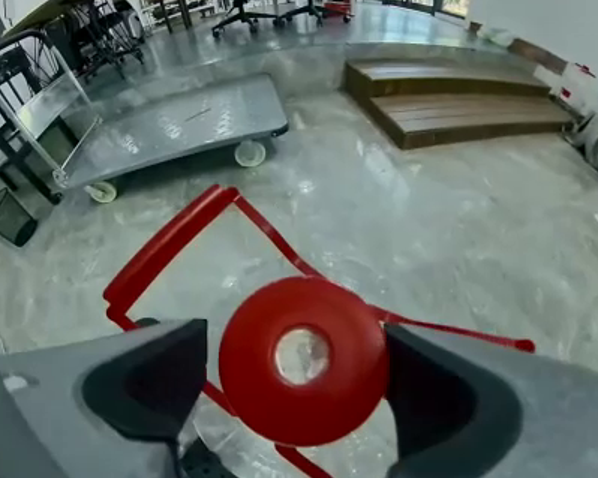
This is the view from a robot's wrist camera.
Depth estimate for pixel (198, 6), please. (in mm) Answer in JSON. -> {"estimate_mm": 3581}
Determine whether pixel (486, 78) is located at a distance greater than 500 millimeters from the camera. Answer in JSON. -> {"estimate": true}
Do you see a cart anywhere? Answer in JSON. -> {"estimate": true}
